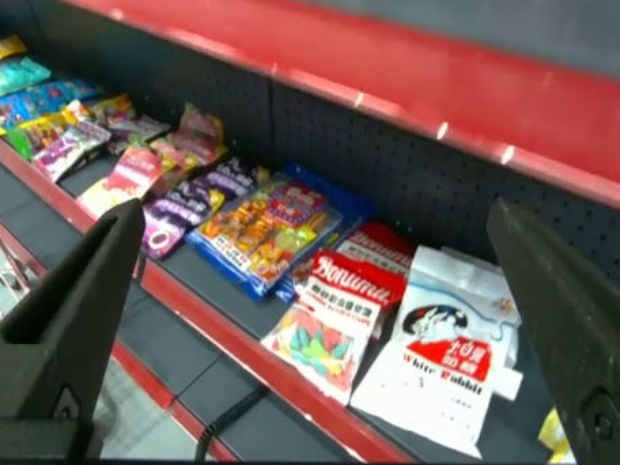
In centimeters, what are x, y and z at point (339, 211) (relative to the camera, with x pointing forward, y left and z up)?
(70.1, -4.5, 3.1)

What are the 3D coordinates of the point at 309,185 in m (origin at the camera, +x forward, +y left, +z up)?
(0.738, 0.001, 0.075)

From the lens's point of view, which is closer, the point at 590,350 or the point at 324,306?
the point at 590,350

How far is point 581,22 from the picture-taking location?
0.191 m

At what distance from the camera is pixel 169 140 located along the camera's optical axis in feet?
2.819

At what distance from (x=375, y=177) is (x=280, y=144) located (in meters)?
0.192

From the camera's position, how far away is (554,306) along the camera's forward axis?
101 millimetres

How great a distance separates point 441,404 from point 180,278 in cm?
38.0

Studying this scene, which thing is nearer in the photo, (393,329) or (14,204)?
(393,329)

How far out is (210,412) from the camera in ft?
3.003

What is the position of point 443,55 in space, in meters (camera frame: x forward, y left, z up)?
(0.208, -0.061, 0.080)

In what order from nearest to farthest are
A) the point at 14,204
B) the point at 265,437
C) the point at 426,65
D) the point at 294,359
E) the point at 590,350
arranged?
the point at 590,350, the point at 426,65, the point at 294,359, the point at 265,437, the point at 14,204

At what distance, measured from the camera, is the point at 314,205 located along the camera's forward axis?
702 millimetres

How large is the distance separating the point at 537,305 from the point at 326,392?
1.483ft

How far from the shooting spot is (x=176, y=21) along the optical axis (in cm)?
30.1

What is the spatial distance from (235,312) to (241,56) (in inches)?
15.72

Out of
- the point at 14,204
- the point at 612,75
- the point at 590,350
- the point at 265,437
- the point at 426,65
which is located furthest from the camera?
the point at 14,204

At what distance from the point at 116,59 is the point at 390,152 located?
69.4cm

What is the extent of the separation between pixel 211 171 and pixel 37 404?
2.507 ft

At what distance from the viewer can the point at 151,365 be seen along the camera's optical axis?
0.982m

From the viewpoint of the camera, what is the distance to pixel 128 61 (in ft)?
3.127

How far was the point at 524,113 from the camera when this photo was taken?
195mm
